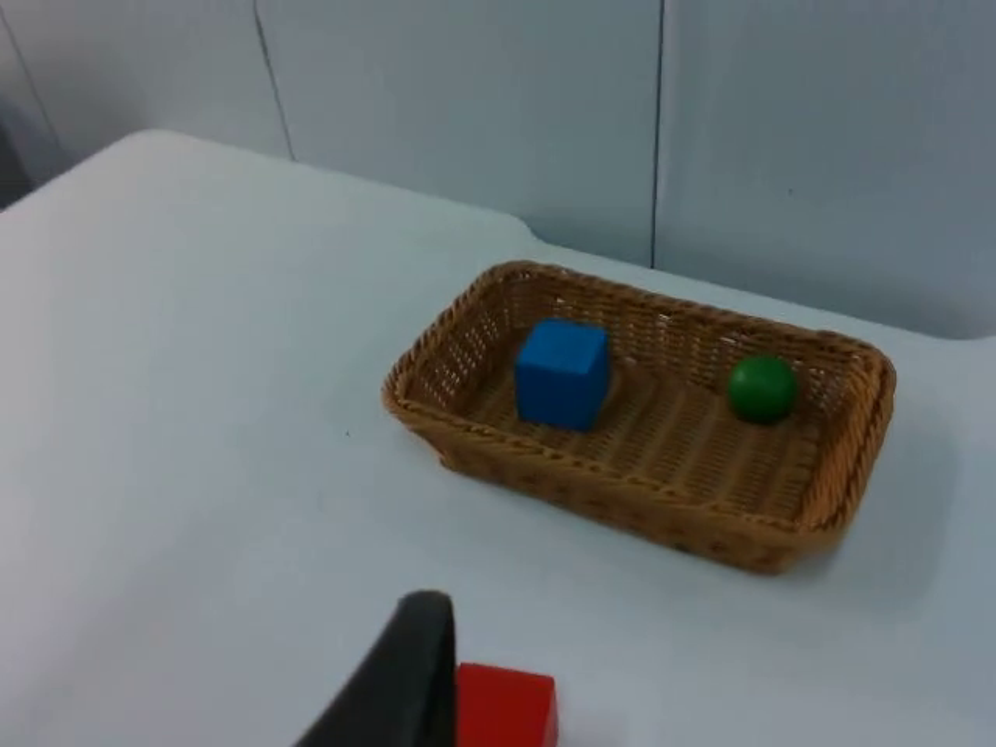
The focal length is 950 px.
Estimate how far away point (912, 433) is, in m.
0.641
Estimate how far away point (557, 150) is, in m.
0.820
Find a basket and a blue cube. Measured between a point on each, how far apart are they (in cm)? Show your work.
Basket: pixel (749, 497), depth: about 59.3 cm
Blue cube: pixel (562, 364), depth: about 61.4 cm
Offset in the image plane: about 14.2 cm
Depth offset = 61.4 - 59.3 = 2.1 cm
Distance = sqrt(offset in the image plane^2 + depth offset^2) = sqrt(14.2^2 + 2.1^2) = 14.4 cm
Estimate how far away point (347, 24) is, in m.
0.848
